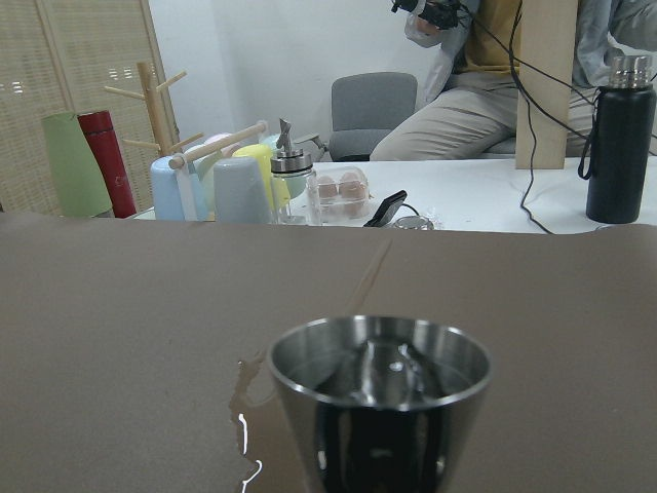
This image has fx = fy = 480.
Question: Length of the straight line joining pixel (169, 352) and pixel (338, 88) in cm? Number only.
Answer: 210.6

Question: Length of the straight line joining pixel (638, 243) and pixel (600, 421) in cm? Number only.
Answer: 21.8

Question: Length of the straight line joining pixel (433, 319) and pixel (585, 387) in cm? Number only.
Answer: 10.3

Question: How much distance separates the camera from pixel (638, 243) in cm? Number only.
Answer: 39.5

Question: Distance to pixel (475, 289) exceeds distance to pixel (600, 421) by how much in cm? Number only.
Answer: 13.0

Question: Please verify whether the lens is less than 20 cm from pixel (169, 352). Return a boolean.
Answer: False

Question: Pixel (585, 387) vs pixel (433, 319), which is nearer the lens?
Answer: pixel (585, 387)

